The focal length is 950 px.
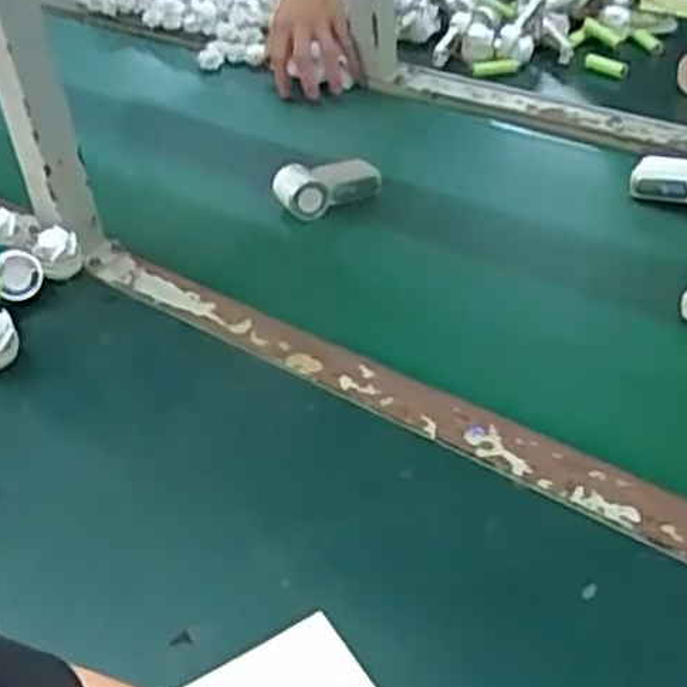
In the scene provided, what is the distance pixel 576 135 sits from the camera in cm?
104.2

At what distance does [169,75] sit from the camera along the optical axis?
1.349 m

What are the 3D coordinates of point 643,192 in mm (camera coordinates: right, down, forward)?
(285, -144, 895)

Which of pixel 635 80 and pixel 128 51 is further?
pixel 128 51

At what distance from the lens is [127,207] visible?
3.302ft

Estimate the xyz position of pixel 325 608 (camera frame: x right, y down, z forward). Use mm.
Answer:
(-10, 152, 546)

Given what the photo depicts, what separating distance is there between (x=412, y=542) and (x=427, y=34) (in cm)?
88.1

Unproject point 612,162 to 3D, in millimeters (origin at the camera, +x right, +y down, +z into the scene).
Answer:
(280, -188, 980)

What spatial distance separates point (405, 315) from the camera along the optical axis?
2.884 ft

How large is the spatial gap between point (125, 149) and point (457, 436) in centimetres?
63.9

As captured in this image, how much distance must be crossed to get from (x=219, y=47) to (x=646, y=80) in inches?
23.09

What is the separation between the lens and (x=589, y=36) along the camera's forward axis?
1.233m

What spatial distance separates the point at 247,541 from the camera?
1.968 ft

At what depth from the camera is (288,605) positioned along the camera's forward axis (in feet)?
1.808

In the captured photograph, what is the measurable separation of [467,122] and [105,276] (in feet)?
1.583

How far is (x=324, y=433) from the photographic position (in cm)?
66.5

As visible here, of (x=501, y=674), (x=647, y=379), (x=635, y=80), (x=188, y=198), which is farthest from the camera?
(x=635, y=80)

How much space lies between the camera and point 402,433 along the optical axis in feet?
2.161

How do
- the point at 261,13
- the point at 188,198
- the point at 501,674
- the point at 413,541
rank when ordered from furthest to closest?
the point at 261,13, the point at 188,198, the point at 413,541, the point at 501,674

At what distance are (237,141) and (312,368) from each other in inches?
17.11

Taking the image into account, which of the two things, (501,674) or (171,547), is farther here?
(171,547)

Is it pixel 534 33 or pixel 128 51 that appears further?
pixel 128 51

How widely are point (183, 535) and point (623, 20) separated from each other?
0.951 m
